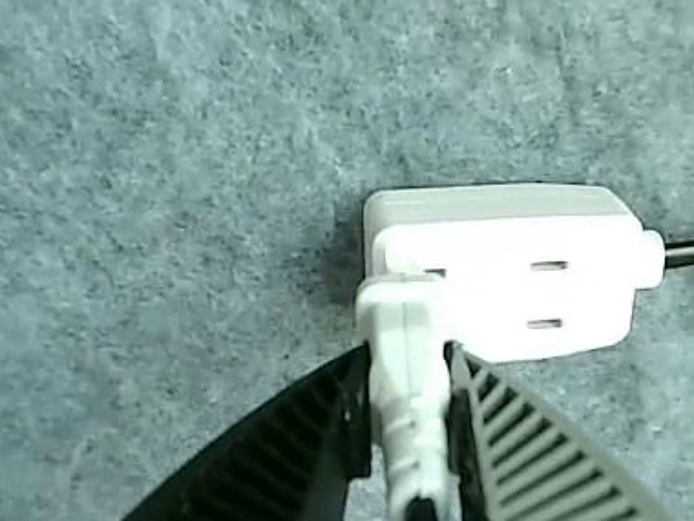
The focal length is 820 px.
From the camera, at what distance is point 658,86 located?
0.15 metres

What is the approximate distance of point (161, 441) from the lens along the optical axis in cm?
17.9

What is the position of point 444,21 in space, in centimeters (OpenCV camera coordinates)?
(1.7, -4.2, 14.3)

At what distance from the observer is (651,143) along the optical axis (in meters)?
0.15

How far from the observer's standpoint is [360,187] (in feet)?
0.51

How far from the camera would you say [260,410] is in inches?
4.59

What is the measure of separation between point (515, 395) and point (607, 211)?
0.04m

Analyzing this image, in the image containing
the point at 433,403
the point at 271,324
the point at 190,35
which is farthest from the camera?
the point at 271,324

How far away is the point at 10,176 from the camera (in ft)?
0.50

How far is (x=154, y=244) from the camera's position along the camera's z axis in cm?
15.9

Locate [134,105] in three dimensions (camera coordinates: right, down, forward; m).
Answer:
(-0.037, -0.027, 0.148)

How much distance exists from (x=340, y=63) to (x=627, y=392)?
0.10m

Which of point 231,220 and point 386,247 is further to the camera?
point 231,220

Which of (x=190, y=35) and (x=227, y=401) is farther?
(x=227, y=401)

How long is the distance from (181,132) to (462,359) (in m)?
0.07

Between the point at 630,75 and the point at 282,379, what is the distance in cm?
9.2

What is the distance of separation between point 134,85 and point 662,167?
9.9 centimetres

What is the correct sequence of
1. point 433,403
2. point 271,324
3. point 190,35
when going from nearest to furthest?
point 433,403 < point 190,35 < point 271,324

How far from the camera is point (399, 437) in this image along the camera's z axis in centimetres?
11.7

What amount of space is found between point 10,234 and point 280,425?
73 mm

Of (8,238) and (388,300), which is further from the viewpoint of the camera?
(8,238)

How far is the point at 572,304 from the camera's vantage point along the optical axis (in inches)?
5.61

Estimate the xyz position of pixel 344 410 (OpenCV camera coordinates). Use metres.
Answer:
(0.000, 0.021, 0.119)
